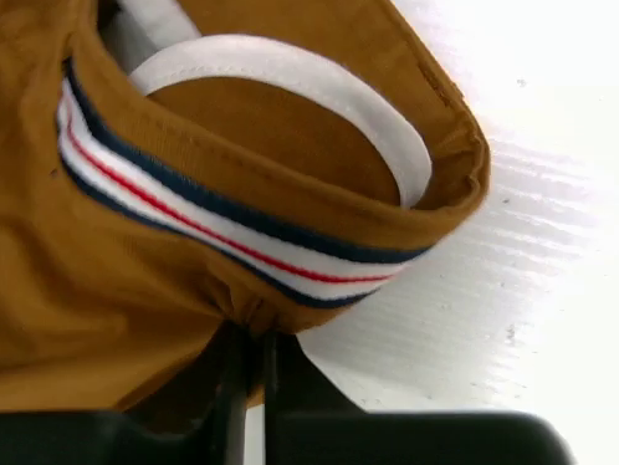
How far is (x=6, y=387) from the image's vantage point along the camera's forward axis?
0.545ft

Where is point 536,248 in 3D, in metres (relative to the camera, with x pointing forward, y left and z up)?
(0.134, -0.060, -0.004)

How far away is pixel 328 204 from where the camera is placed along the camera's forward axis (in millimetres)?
121

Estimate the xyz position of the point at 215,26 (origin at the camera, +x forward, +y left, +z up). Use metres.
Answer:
(0.138, 0.026, 0.057)

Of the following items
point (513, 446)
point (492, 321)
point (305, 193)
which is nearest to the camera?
point (513, 446)

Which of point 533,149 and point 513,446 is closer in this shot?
point 513,446

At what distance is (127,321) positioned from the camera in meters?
0.157

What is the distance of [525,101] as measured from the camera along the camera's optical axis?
12.7 cm

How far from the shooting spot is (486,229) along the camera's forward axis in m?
0.137

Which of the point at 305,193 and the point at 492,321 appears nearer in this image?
the point at 305,193

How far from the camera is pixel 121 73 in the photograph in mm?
130

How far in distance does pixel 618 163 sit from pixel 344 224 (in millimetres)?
68

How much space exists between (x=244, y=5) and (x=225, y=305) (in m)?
0.083

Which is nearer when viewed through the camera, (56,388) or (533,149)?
(533,149)

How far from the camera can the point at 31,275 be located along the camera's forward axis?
0.163 meters

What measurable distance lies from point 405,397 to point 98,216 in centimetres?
11.1

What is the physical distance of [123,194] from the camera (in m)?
0.137

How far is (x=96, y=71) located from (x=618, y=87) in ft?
0.431

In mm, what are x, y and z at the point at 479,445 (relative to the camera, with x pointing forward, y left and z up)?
(32, -11, -14)

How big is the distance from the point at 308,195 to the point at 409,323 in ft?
0.182

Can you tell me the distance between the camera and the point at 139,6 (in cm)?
14.1

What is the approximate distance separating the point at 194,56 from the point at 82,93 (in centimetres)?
3.4

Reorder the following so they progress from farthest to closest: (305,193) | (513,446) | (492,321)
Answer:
(492,321), (305,193), (513,446)
